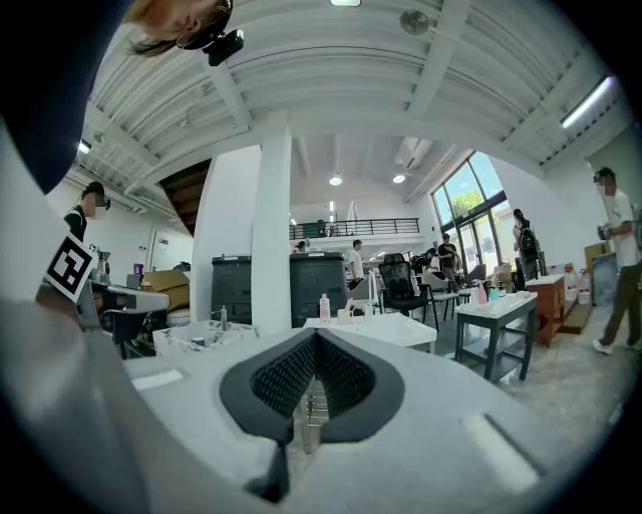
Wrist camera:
> Tell me the distance from the viewpoint to the spot at pixel <388, 228>. (in m)
6.12 metres.
> How far from the camera would you say the spot at pixel <228, 155> is? (in m)
1.61 metres.
> From where this photo was taken, how far away is the spot at pixel <187, 271>? (in m)
2.14 metres.
> What's the depth to the spot at pixel <293, 177>? (in m)
6.36 metres.
